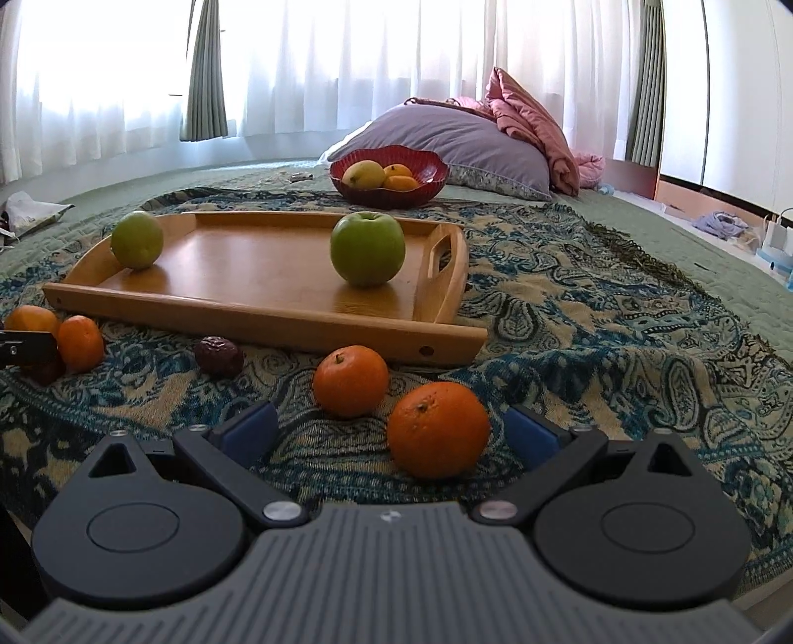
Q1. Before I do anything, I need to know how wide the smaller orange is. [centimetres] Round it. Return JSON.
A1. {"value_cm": 3}

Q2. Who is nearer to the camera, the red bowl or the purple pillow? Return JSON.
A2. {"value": "red bowl"}

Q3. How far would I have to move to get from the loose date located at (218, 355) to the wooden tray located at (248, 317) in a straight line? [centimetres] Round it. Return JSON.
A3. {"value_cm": 3}

